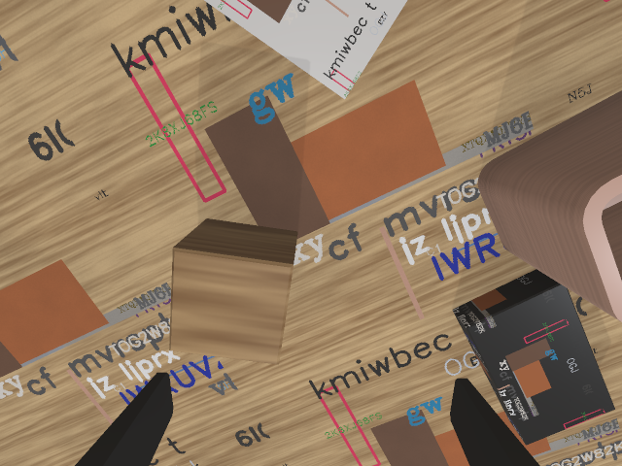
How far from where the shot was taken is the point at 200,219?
0.201m

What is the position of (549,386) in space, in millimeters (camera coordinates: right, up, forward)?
(145, -93, 209)

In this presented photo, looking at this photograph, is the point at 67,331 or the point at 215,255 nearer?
the point at 215,255

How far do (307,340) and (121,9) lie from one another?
0.210 m

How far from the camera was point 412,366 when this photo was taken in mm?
230

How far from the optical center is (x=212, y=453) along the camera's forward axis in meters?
0.253

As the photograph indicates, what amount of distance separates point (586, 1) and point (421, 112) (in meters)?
0.092

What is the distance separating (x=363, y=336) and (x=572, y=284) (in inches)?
4.63

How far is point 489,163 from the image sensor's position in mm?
189

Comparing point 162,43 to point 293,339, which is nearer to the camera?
point 162,43

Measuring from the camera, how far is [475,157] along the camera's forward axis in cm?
19.0

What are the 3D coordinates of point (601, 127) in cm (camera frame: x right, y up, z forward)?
(13.0, 4.7, 15.4)

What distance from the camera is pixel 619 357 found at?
0.748 ft

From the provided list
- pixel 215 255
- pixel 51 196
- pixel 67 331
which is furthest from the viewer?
pixel 67 331

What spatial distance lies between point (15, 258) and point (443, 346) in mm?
273

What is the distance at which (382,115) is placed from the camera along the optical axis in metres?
0.184

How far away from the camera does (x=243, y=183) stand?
194 mm
